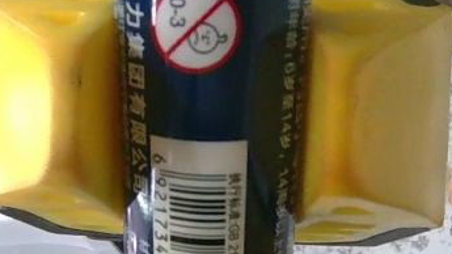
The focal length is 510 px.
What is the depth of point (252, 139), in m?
0.060
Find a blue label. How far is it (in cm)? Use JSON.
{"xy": [212, 30], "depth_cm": 5.6}
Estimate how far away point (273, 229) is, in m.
0.065
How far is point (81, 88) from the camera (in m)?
0.055
